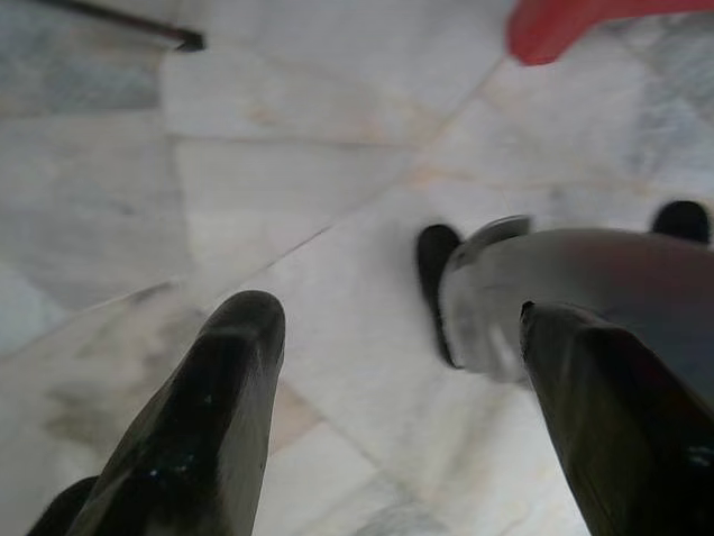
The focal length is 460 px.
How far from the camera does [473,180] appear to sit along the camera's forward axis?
2.038ft

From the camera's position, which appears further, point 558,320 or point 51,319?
point 51,319

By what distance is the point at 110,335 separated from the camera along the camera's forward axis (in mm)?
675

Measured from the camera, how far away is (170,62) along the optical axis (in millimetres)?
633

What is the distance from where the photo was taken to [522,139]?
24.15 inches

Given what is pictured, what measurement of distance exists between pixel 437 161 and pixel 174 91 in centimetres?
37.8

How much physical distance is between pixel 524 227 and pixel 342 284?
0.41m

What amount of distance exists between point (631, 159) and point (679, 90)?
0.11 metres

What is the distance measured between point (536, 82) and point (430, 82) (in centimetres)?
14.1

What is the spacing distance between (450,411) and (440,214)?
0.917 feet

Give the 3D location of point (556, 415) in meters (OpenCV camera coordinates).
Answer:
(0.038, 0.028, 0.087)

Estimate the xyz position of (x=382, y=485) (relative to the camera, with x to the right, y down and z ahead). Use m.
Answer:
(0.037, 0.317, 0.662)

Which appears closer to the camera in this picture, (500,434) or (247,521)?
(247,521)

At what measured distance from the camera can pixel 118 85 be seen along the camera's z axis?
64.2cm

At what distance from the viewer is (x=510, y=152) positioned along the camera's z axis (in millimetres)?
616

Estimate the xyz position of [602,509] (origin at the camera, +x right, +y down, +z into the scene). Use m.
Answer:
(0.038, 0.038, 0.071)

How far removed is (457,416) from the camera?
2.119ft

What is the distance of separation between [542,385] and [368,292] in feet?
1.79

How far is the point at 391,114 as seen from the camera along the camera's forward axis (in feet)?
2.03

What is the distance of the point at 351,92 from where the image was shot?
2.034 ft

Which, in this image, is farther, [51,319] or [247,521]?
[51,319]
